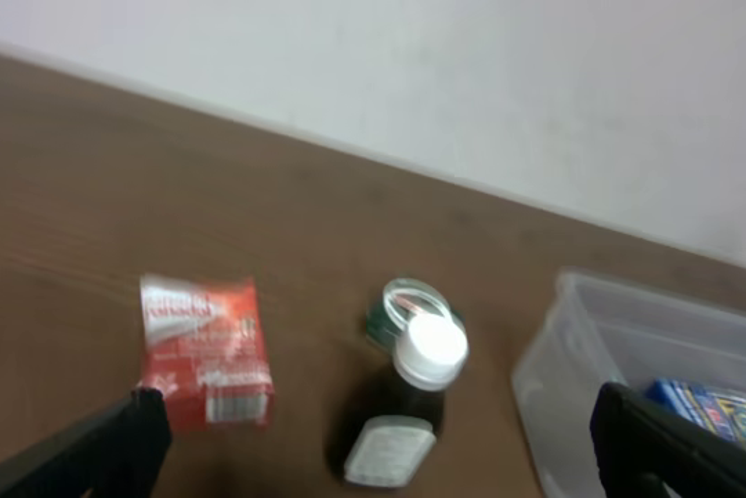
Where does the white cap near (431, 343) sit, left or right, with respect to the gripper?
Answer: right
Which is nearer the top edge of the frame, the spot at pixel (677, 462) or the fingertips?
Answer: the fingertips
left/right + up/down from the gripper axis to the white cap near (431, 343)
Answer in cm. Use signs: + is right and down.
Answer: 2.8, 5.2
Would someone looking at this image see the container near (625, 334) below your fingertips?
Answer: no
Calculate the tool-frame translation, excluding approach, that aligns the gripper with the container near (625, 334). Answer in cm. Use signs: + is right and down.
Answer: 18.4, 12.3
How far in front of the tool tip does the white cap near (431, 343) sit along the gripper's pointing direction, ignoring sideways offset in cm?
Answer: 8.9
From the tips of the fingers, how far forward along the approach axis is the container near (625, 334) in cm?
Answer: 19.2
